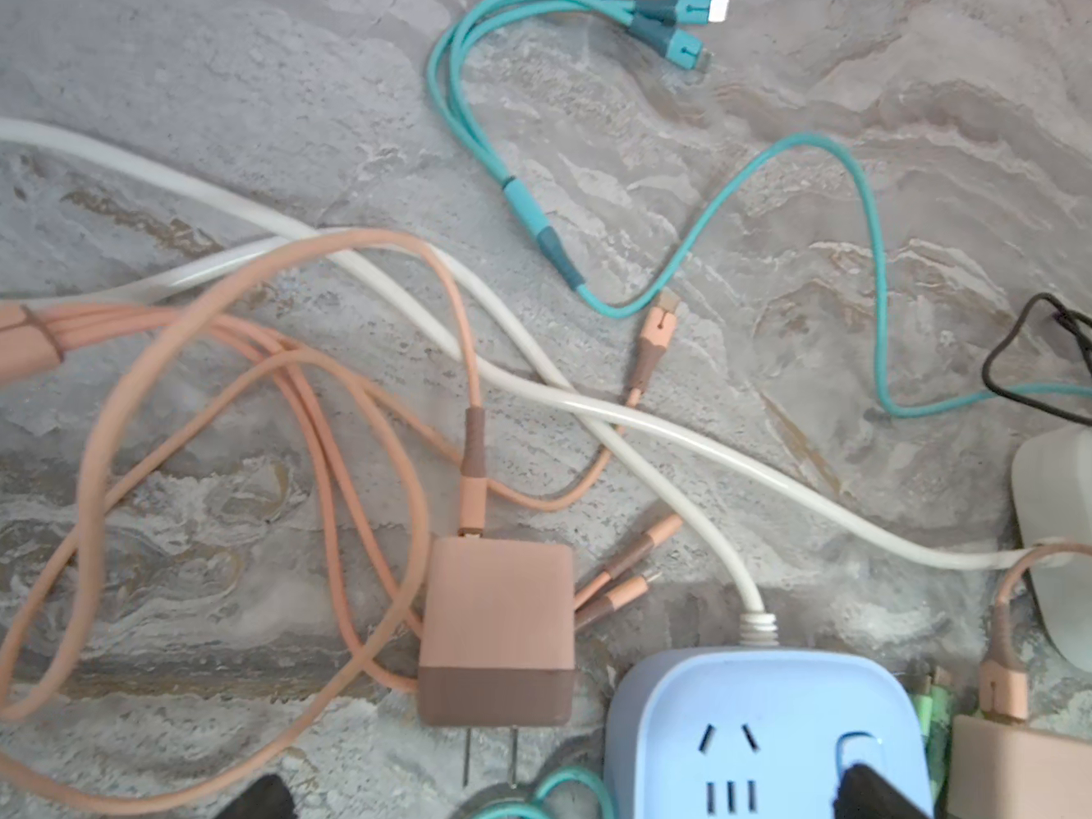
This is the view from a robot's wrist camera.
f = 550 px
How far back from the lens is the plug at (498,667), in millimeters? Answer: Around 145 mm.
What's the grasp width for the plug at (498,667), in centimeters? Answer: roughly 4 cm
